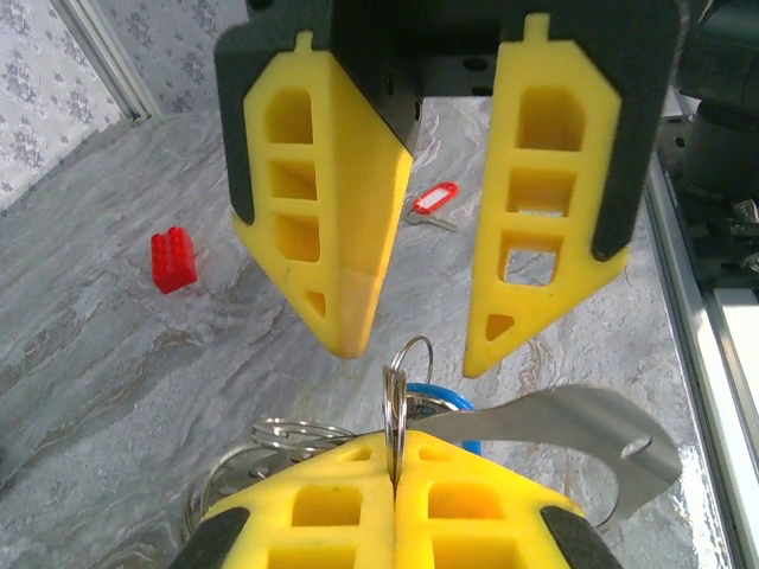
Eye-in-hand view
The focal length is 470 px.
Q1. Would the red block at (x=172, y=254) lead if the metal strip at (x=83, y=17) and the red block at (x=172, y=254) got reeled in toward the camera together?
A1. Yes

Q2. In a depth map from this camera where larger values mean farther, would the red block at (x=172, y=254) have a larger value than the metal strip?
A2. No

Q3. From the viewpoint of someone looking out from the camera, is the metal strip on their left or right?
A3. Left

Q4. Sliding the camera sideways to get the metal strip out of the shot quickest, which way should it move, right or left?
A4. Right

